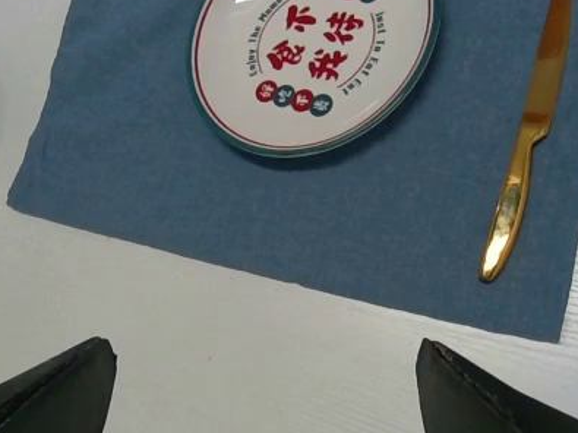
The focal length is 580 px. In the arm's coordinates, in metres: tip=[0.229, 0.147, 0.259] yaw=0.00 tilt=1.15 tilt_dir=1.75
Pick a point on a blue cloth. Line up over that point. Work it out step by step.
Blue cloth: pixel (378, 221)
Where the gripper would land: (421, 396)
Error right in the image ≈ -0.024 m
Error up in the image ≈ 0.120 m
Image right, in the arm's axes = (cos(yaw), sin(yaw)) = (cos(0.00), sin(0.00)) = (1.000, 0.000)
Image up, in the arm's axes = (-sin(yaw), cos(yaw)) = (0.000, 1.000)
Move = error right × image right + error up × image up = -0.024 × (1.000, 0.000) + 0.120 × (0.000, 1.000) = (-0.024, 0.120) m
Target = tip + move = (0.229, 0.147) + (-0.024, 0.120) = (0.205, 0.267) m
Distance to move = √((-0.024)² + 0.120²) = 0.122 m
Lined up before the move (within 0.02 m)? 0.122 ≥ 0.02, so no
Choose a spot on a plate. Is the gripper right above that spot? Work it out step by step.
Plate: pixel (315, 31)
Where the gripper would land: (421, 396)
Error right in the image ≈ -0.067 m
Error up in the image ≈ 0.279 m
Image right, in the arm's axes = (cos(yaw), sin(yaw)) = (cos(0.00), sin(0.00)) = (1.000, 0.000)
Image up, in the arm's axes = (-sin(yaw), cos(yaw)) = (0.000, 1.000)
Move = error right × image right + error up × image up = -0.067 × (1.000, 0.000) + 0.279 × (0.000, 1.000) = (-0.067, 0.279) m
Target = tip + move = (0.229, 0.147) + (-0.067, 0.279) = (0.162, 0.426) m
Distance to move = √((-0.067)² + 0.279²) = 0.287 m
Lined up (within 0.02 m)? 0.287 ≥ 0.02, so no
